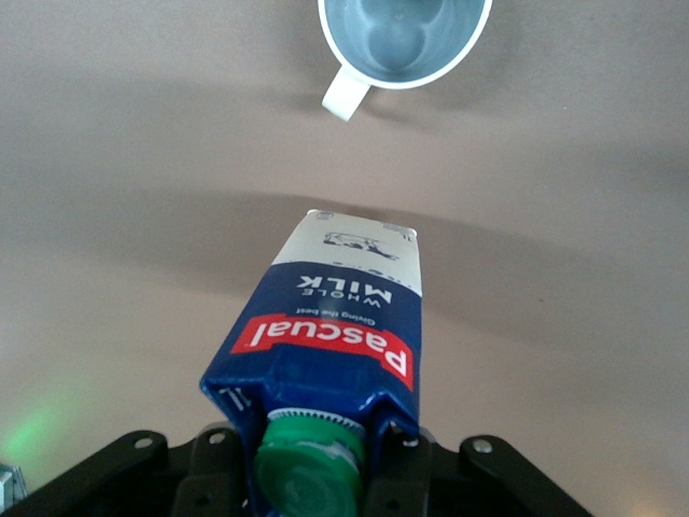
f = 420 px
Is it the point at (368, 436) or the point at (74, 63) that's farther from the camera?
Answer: the point at (74, 63)
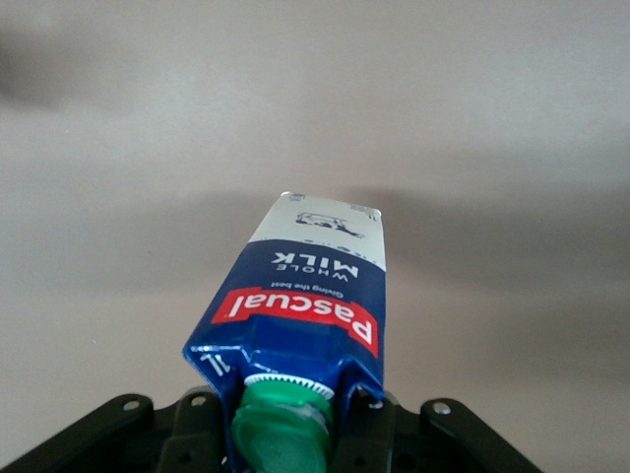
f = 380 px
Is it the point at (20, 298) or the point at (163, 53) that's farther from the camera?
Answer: the point at (20, 298)
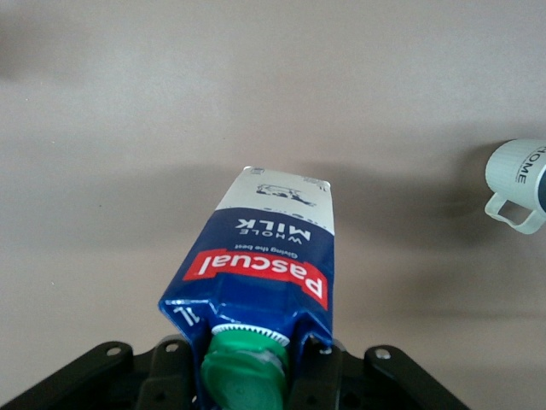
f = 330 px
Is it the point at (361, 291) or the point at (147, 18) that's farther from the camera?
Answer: the point at (361, 291)
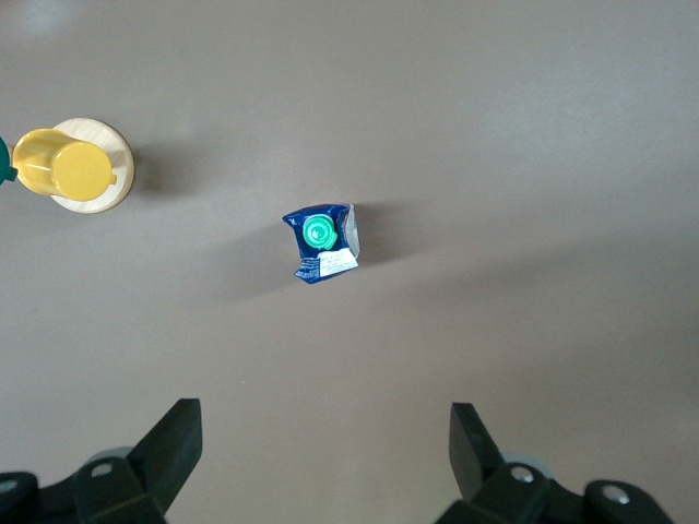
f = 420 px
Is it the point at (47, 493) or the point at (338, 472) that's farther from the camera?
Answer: the point at (338, 472)
